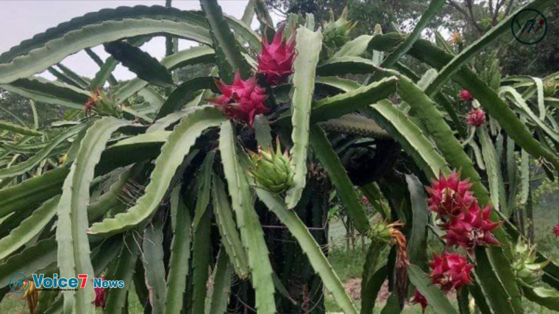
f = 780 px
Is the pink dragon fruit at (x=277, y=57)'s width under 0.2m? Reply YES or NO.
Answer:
YES.
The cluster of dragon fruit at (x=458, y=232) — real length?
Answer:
0.23m.
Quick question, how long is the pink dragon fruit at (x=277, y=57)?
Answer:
0.13m.
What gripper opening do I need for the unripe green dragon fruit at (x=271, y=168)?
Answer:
0.08m.
